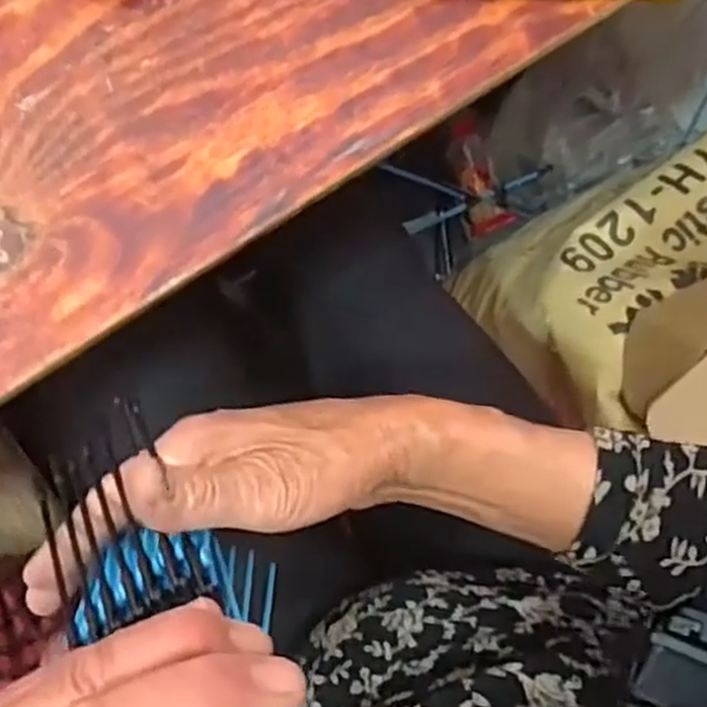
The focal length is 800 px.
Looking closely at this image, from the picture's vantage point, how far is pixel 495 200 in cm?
118.3

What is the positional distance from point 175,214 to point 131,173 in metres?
0.03

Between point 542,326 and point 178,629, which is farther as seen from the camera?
point 542,326

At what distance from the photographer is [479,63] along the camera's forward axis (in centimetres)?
36.6

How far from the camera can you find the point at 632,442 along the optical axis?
334 millimetres

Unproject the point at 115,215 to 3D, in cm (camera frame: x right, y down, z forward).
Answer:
(-10.2, -6.0, 33.6)

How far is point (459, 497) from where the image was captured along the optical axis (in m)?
0.34

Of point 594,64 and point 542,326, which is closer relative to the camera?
point 542,326

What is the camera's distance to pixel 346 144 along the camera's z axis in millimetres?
354

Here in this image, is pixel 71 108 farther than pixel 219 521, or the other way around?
pixel 71 108

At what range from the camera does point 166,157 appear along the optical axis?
342 millimetres

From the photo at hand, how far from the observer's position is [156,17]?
0.35 m

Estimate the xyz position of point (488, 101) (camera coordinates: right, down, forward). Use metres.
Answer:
(0.184, -0.347, 1.122)

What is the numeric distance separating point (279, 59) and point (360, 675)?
0.31 metres

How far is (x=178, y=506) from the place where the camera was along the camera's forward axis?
0.26 metres

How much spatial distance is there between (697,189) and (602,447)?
0.56 metres

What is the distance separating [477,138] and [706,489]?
896mm

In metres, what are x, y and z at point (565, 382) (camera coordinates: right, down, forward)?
(0.190, 0.026, 0.739)

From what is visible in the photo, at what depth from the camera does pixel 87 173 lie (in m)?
0.34

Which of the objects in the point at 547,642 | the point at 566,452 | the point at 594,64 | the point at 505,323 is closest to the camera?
the point at 566,452

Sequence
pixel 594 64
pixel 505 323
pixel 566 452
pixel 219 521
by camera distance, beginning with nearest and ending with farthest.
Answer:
pixel 219 521, pixel 566 452, pixel 505 323, pixel 594 64

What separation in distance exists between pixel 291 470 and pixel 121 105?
177mm

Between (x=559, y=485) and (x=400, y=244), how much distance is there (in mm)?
300
